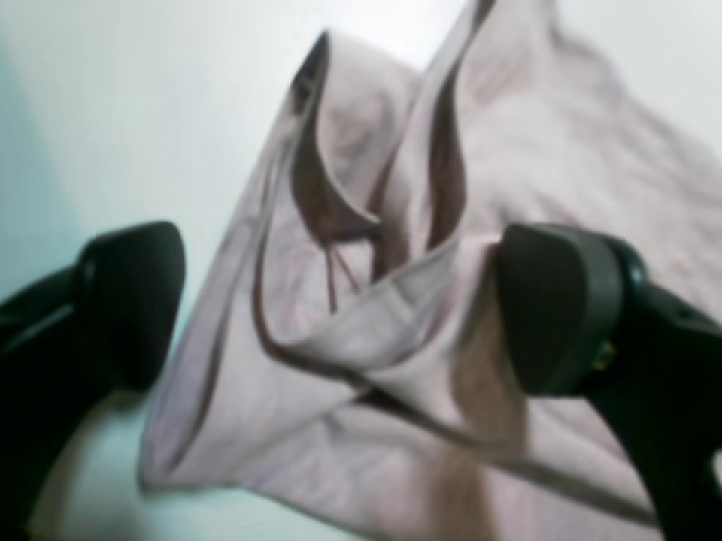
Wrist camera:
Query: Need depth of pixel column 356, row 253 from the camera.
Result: ~10.0 cm
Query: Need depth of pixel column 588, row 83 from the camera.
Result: ~14.0 cm
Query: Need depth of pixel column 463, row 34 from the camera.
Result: ~12.5 cm
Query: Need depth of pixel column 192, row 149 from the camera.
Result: ~11.2 cm
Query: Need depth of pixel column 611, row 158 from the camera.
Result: ~14.4 cm
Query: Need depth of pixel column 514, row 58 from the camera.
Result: ~13.2 cm
